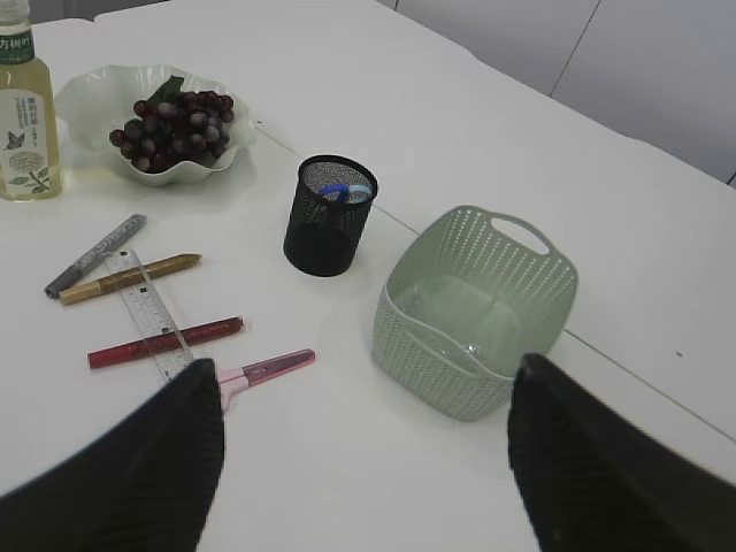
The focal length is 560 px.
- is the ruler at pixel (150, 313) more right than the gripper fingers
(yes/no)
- no
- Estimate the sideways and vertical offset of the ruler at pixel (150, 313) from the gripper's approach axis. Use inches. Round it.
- Go 7 in left and 7 in down.
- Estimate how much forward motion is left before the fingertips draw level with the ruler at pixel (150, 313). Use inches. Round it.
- Still 13 in.
